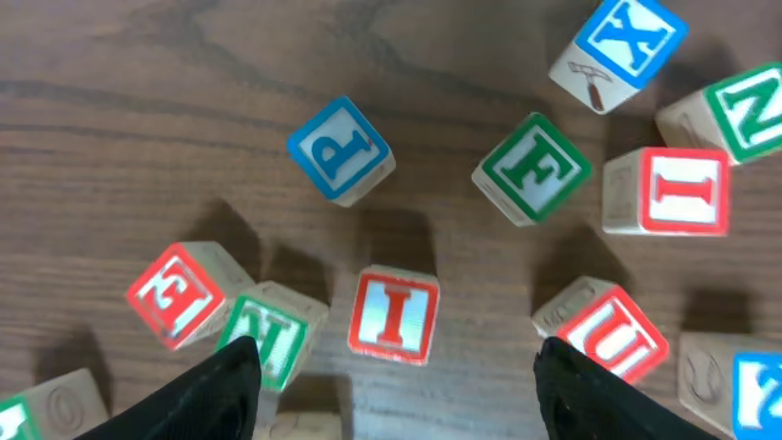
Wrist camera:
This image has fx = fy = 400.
Advance the TCP 5 cm along its approach direction: would it remain short of the blue block @ (337,148)? yes
Is the robot's tool lined up with the blue block @ (337,148), allowing 2 cm of error? no
